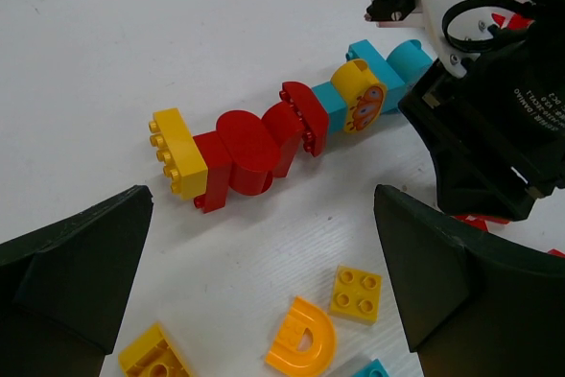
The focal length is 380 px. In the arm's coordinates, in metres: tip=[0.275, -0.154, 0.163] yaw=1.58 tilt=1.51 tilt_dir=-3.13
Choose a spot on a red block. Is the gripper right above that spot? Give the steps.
Red block: pixel (248, 142)
Spot straight below the gripper: (275, 296)
Gap right in the picture ≈ -0.016 m
Gap up in the picture ≈ 0.095 m
Picture right, in the arm's axes = (cos(yaw), sin(yaw)) = (cos(1.58), sin(1.58)) = (-0.009, 1.000)
Picture up, in the arm's axes = (-sin(yaw), cos(yaw)) = (-1.000, -0.009)
Move = gap right * picture right + gap up * picture up = -0.016 * (-0.009, 1.000) + 0.095 * (-1.000, -0.009) = (-0.095, -0.017) m
Goal = tip + move = (0.275, -0.154) + (-0.095, -0.017) = (0.180, -0.171) m
Distance to move = sqrt((-0.095)^2 + (-0.017)^2) = 0.097 m
Lined up (within 0.02 m)? 0.097 >= 0.02, so no
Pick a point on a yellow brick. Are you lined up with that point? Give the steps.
Yellow brick: pixel (355, 297)
Spot straight below the gripper: (275, 296)
Gap right in the picture ≈ 0.056 m
Gap up in the picture ≈ -0.007 m
Picture right, in the arm's axes = (cos(yaw), sin(yaw)) = (cos(1.58), sin(1.58)) = (-0.009, 1.000)
Picture up, in the arm's axes = (-sin(yaw), cos(yaw)) = (-1.000, -0.009)
Move = gap right * picture right + gap up * picture up = 0.056 * (-0.009, 1.000) + (-0.007) * (-1.000, -0.009) = (0.006, 0.056) m
Goal = tip + move = (0.275, -0.154) + (0.006, 0.056) = (0.281, -0.098) m
Distance to move = sqrt(0.006^2 + 0.056^2) = 0.056 m
Lined up (within 0.02 m)? 0.056 >= 0.02, so no
